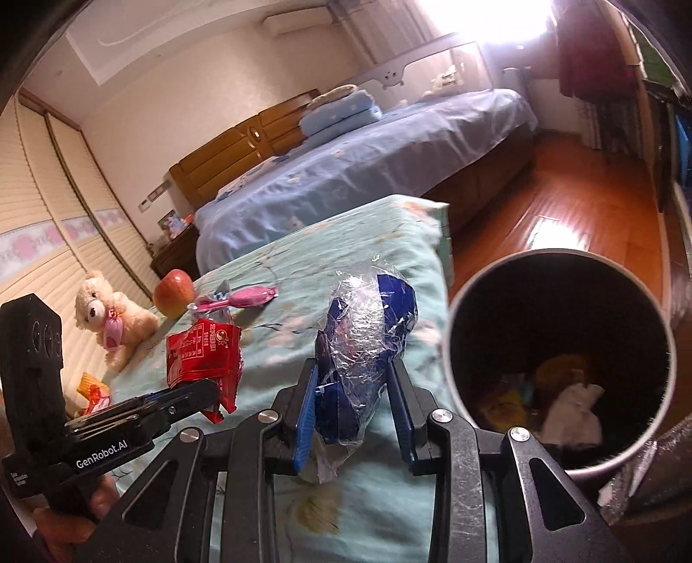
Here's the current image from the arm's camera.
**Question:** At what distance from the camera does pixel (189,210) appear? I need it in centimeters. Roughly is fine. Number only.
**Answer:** 209

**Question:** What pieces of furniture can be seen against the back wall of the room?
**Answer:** a bed and a nightstand

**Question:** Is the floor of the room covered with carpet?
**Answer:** No, the visible floor is shiny reddish-brown wood.

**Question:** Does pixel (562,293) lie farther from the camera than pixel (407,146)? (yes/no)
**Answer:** No

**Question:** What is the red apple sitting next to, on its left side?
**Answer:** a teddy bear

